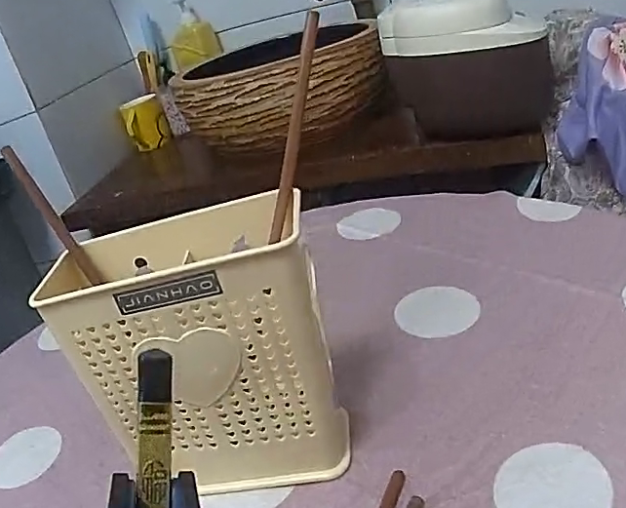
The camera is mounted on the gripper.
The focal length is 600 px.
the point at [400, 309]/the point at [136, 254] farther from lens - The point at [400, 309].
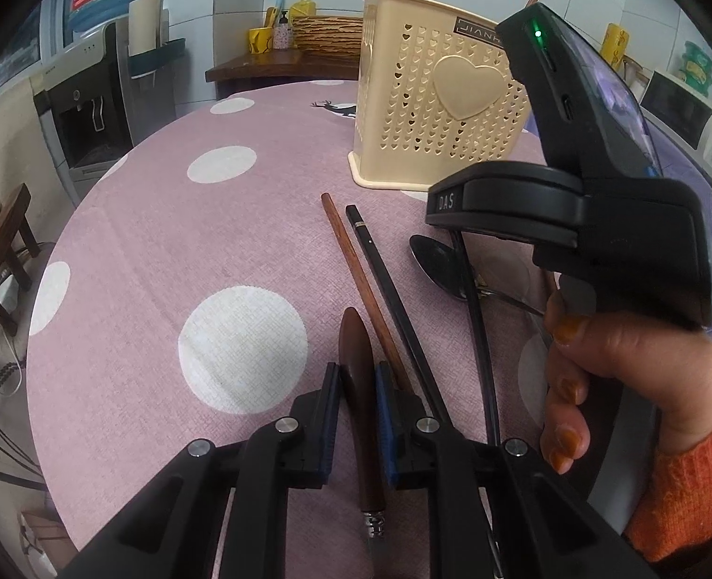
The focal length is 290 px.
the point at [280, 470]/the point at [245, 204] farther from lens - The point at [245, 204].
